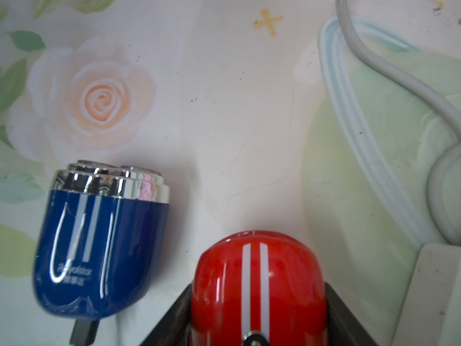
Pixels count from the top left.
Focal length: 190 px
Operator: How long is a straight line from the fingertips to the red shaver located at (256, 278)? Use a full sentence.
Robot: The red shaver located at (256, 278) lies roughly 1.2 inches from the fingertips.
